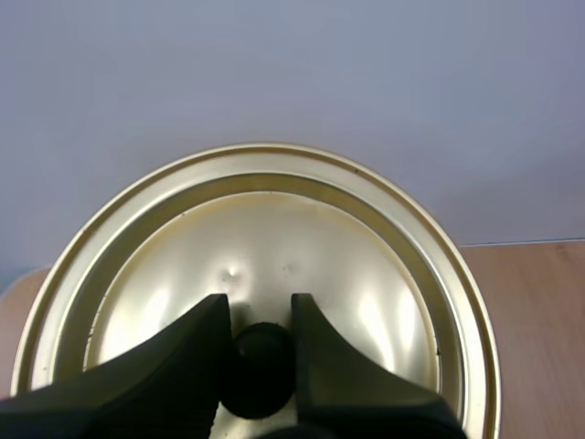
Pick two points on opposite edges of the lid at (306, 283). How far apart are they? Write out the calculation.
Actual size ≈ 16.0 cm
Endpoints: (59, 260), (482, 301)
Size in the image = √((482 - 59)² + (301 - 260)²) = 425 px
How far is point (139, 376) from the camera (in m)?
0.07
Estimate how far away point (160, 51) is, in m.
0.21
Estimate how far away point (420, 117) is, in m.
0.25
